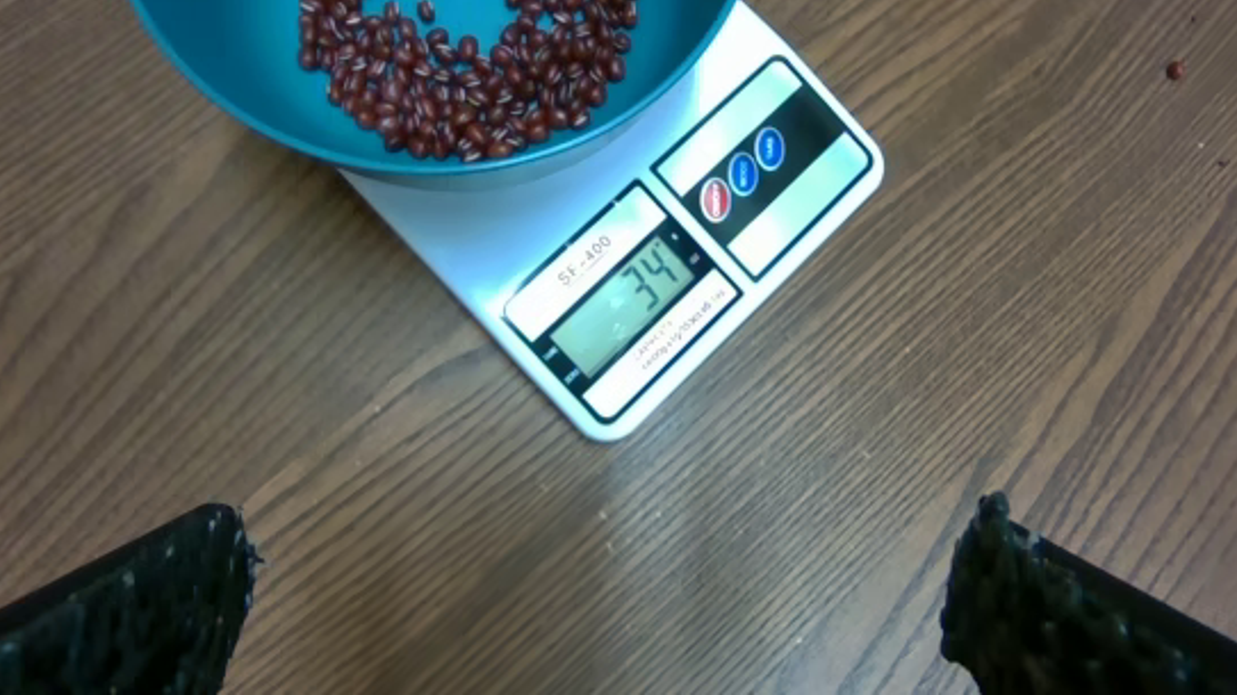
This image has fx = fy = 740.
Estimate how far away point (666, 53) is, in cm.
23.5
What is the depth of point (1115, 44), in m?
0.311
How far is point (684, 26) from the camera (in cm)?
22.7
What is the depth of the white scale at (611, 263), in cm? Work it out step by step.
True span ≈ 15.1 cm
Edges: (475, 315), (777, 37)
Span in the image = √((777 − 475)² + (315 − 37)²) = 410 px
Depth = focal length × true span ÷ span in the image = 740 × 15.1 ÷ 410 = 27.3 cm
